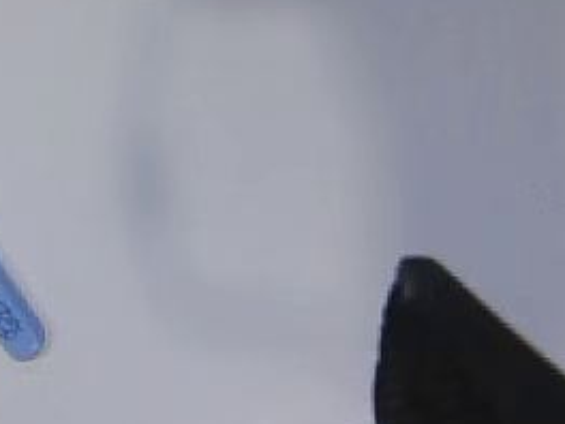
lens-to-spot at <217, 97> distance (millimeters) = 387
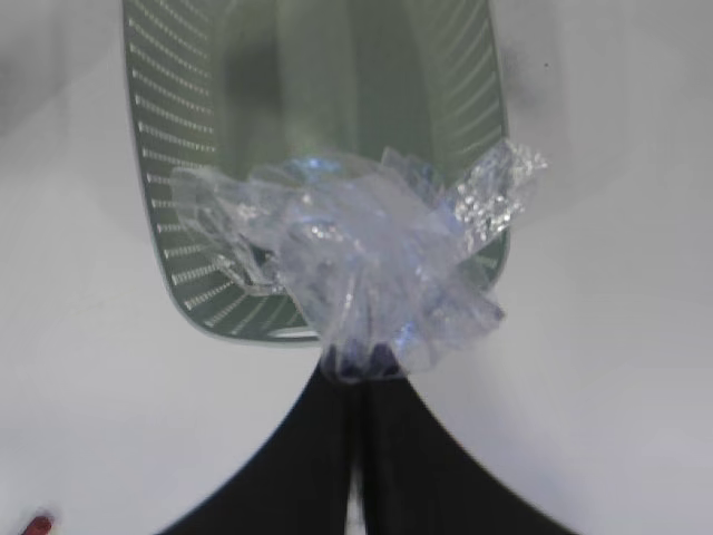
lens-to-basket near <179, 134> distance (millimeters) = 282
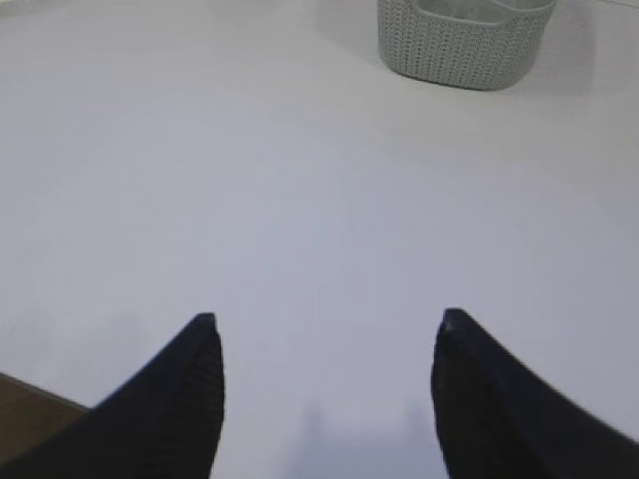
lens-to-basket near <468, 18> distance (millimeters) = 443
